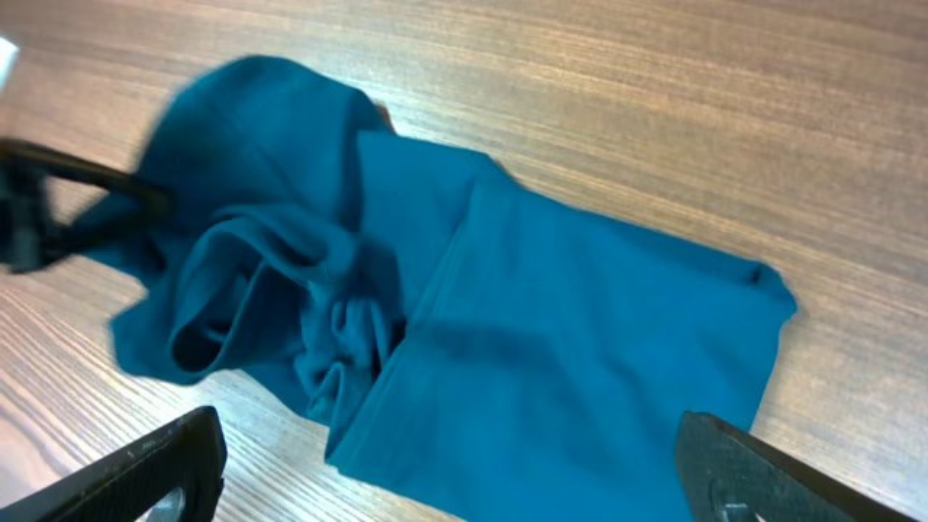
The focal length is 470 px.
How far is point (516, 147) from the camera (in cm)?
32.6
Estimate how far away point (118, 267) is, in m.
0.302
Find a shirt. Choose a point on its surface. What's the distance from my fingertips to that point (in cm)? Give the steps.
Where the fingertips would meet: at (458, 432), depth: about 9.5 cm
Shirt: at (551, 334), depth: about 28.4 cm
Ahead = object depth - fingertip depth = 28.4 - 9.5 = 18.9 cm
Right of the fingertips: about 5.6 cm
Down from the fingertips: about 1.0 cm
Straight-line distance = sqrt(ahead^2 + right^2 + down^2) = sqrt(18.9^2 + 5.6^2 + 1.0^2) = 19.7 cm
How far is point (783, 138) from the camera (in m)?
0.281
